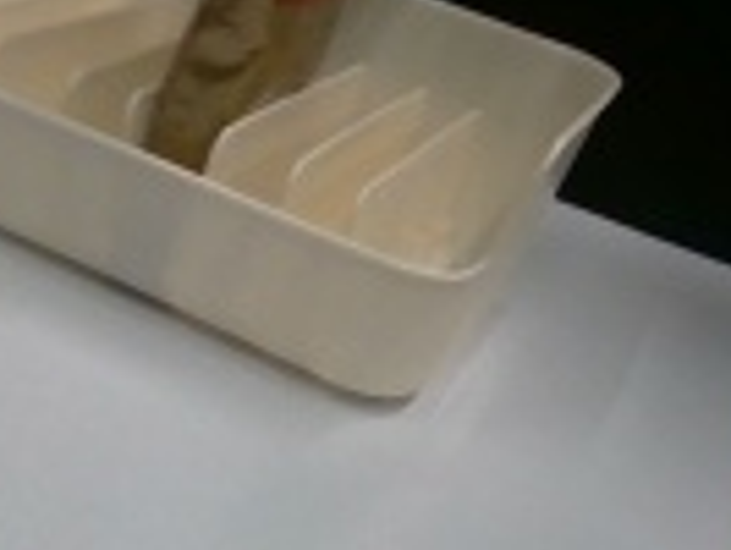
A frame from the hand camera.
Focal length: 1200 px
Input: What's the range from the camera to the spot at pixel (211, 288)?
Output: 36.3 centimeters
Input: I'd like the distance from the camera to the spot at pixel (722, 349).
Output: 49.5 centimeters
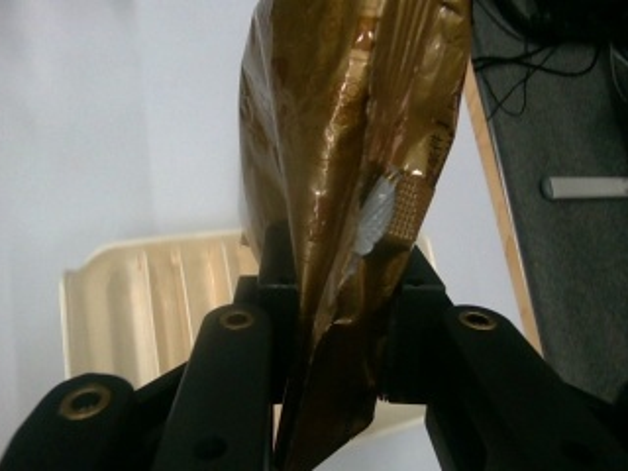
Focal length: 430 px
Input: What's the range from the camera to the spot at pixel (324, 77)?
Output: 7.0 centimeters
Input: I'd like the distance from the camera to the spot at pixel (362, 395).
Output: 8.4 centimeters
